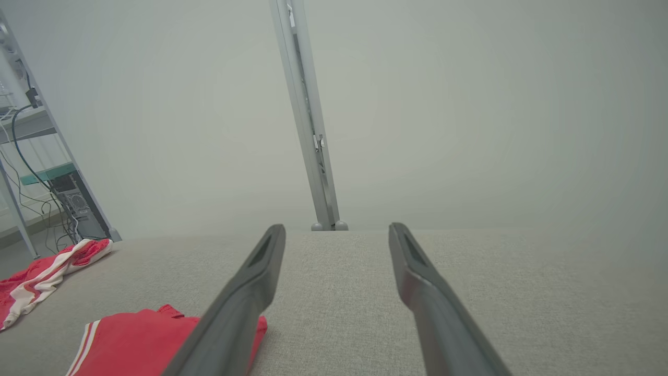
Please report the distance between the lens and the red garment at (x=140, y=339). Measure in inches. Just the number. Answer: 9.8
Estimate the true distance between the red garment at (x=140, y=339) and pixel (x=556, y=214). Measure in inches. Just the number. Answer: 32.0
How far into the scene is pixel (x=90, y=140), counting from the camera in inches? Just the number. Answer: 35.8
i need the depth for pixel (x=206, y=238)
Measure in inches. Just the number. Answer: 21.4
